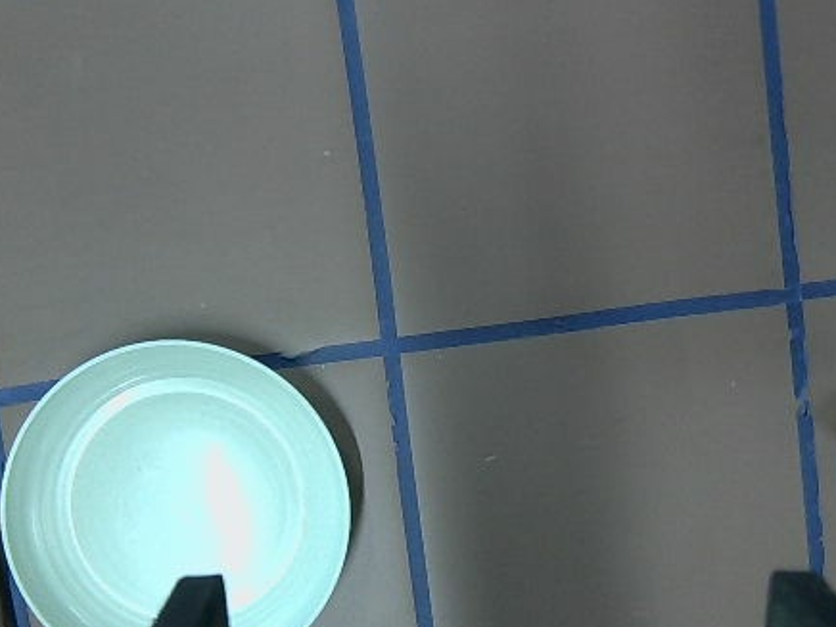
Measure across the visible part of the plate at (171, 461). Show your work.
True span ≈ 19.4 cm
Edge pixels: (0, 507), (348, 507)
Apparent span = 348 - 0 = 348 px
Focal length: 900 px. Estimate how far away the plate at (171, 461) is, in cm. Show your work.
Depth = focal length · true span / apparent span = 900 · 19.4 / 348 = 50.2 cm
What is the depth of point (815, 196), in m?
0.519
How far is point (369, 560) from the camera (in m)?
0.532
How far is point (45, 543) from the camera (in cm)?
51.2
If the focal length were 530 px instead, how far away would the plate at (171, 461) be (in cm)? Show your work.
Depth = focal length · true span / apparent span = 530 · 19.4 / 348 = 29.5 cm
